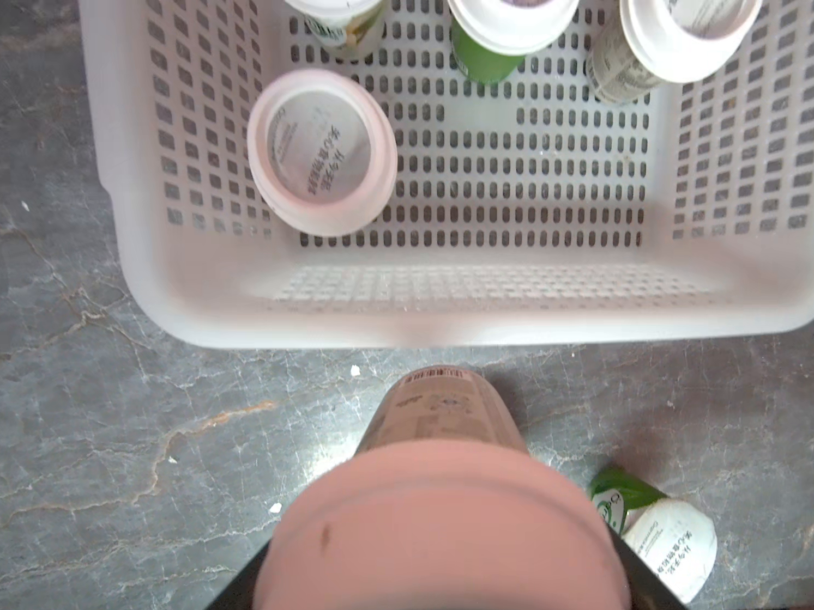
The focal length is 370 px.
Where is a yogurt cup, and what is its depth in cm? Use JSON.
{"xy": [321, 141], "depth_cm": 18.5}
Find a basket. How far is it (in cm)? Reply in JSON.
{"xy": [575, 219], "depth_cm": 27.3}
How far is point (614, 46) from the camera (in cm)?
21.8
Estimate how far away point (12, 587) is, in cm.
26.3
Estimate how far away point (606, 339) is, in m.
0.18
